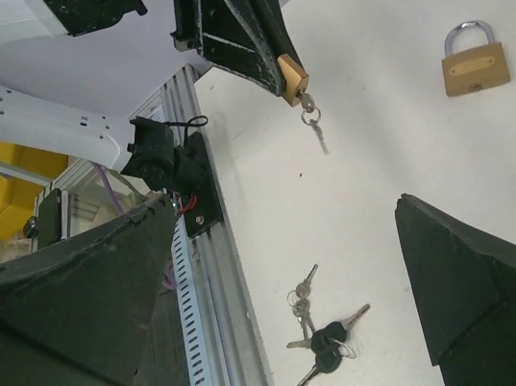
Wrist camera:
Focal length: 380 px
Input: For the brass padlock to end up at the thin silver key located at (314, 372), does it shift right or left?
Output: left
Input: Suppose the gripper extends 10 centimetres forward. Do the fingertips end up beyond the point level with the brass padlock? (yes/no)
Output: No.
